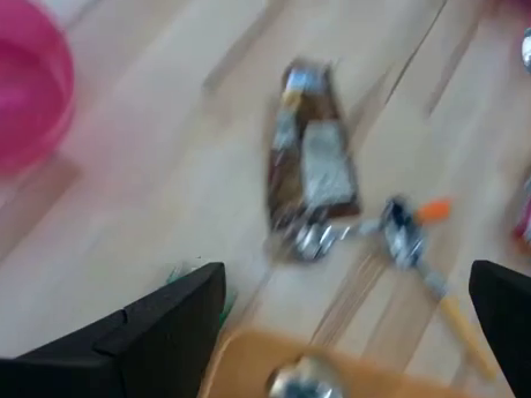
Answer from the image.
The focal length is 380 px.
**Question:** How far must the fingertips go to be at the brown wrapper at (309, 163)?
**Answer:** around 19.1 centimetres

